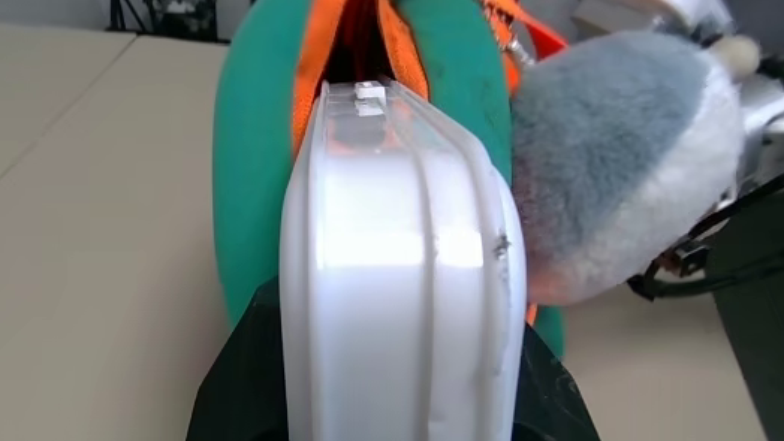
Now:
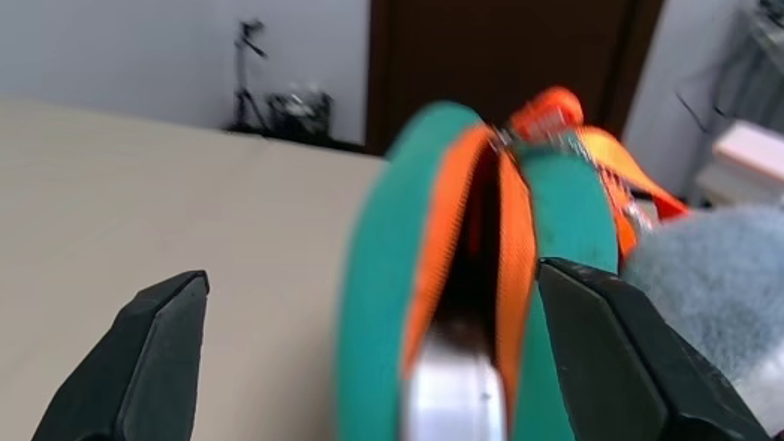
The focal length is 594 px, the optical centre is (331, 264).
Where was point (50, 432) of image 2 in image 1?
on the gripper
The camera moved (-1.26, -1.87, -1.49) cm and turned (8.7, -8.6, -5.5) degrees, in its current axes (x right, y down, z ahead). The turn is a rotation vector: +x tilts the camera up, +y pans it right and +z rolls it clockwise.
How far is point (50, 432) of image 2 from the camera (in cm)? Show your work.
In image 1: it moves with the camera, so can't triangulate
Depth by eye ≈ 7.5 cm
